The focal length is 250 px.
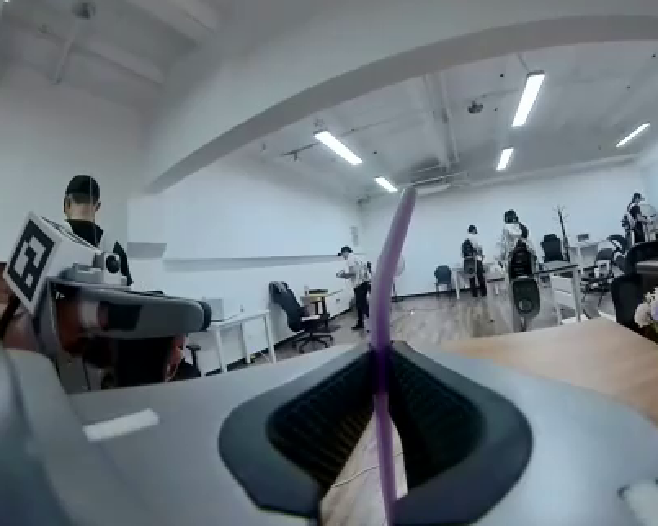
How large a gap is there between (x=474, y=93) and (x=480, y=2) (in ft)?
10.17

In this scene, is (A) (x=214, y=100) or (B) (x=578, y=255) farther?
(B) (x=578, y=255)

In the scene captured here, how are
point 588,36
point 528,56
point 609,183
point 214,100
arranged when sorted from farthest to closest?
point 609,183 → point 528,56 → point 214,100 → point 588,36

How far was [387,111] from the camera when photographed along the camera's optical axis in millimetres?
3217

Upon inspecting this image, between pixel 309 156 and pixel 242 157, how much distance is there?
1.28m

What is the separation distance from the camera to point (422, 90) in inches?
105.28

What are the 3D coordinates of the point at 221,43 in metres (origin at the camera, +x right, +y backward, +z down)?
(-1.015, -1.564, -1.749)

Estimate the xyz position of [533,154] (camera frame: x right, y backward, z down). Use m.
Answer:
(4.825, -4.203, -2.527)

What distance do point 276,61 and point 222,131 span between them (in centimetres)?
57.9

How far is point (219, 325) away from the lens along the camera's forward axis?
263.4 cm

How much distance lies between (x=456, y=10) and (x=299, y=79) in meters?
0.91

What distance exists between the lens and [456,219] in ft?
17.82

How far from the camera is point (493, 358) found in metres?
0.83

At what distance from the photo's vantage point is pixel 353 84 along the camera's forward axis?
109.7cm

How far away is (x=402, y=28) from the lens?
0.84 meters

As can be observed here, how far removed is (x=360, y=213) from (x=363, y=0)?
5.36 meters

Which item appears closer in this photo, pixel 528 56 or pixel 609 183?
pixel 528 56

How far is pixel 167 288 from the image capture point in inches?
106.18

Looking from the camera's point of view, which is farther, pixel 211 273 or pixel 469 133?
pixel 469 133

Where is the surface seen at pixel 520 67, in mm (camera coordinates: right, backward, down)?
(2629, -2137, -2783)

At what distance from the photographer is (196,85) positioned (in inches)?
67.76

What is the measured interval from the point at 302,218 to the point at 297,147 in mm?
1395

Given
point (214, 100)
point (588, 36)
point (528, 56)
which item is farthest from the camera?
point (528, 56)
